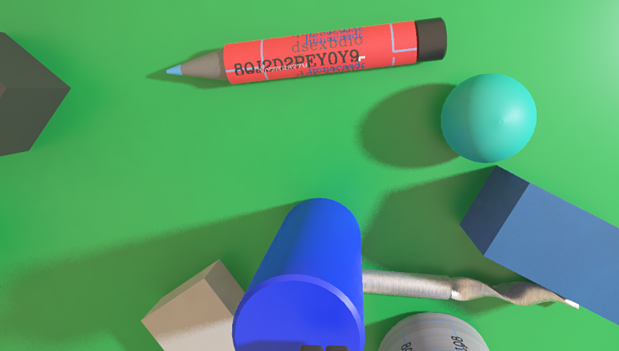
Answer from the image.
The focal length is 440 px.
Query: When you look at this photo, can you tell me which of the two, the cylinder at 306,284 or the ball at 488,118, is positioned farther away from the camera that took it?
Result: That would be the ball.
Query: Depth estimate for the block at 546,242, please.
Result: About 16.1 cm from the camera.
Query: Which of these is closer to the viewer: the surface at 592,339 or the marker at 323,52?
Result: The marker at 323,52 is nearer.
Query: Checking: how far is the ball at 488,118 from the cylinder at 306,284?
Result: Around 9.1 cm.
Query: Depth estimate for the surface at 122,114, please.
Result: Somewhere near 20.8 cm.
Query: Give me the direct distance from the marker at 323,52 to the block at 546,242.
Result: Around 11.1 cm.
